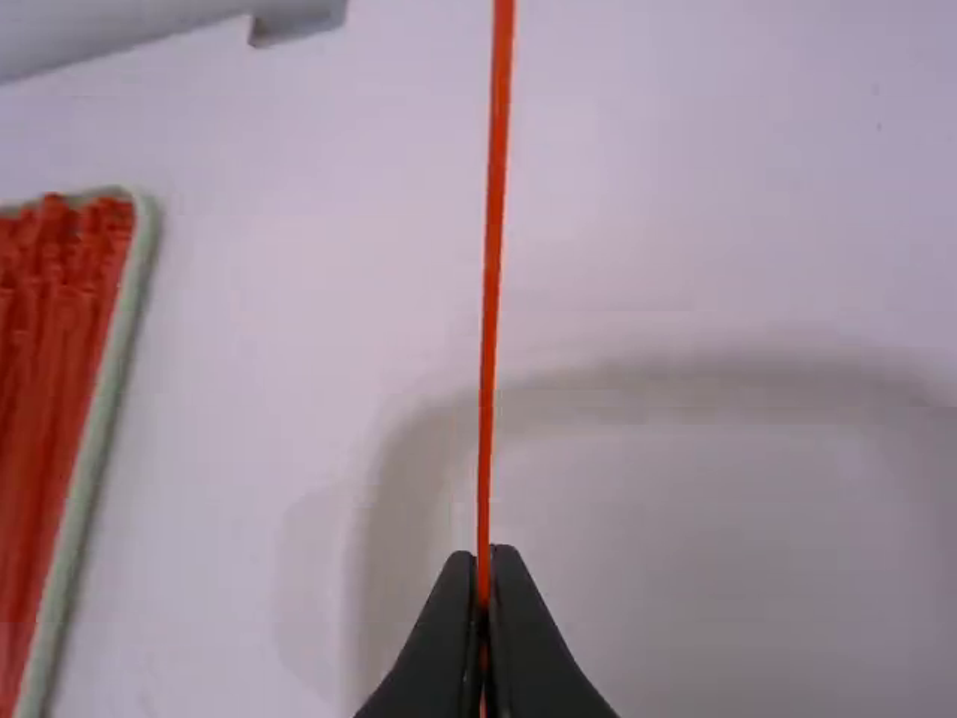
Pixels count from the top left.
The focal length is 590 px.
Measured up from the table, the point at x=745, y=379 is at 2 centimeters.
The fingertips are 12 centimeters off the table.
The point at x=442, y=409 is 3 centimeters above the table.
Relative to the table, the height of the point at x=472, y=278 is 0 centimeters.
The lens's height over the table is 21 centimeters.
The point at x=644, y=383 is 2 centimeters above the table.
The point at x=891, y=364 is 3 centimeters above the table.
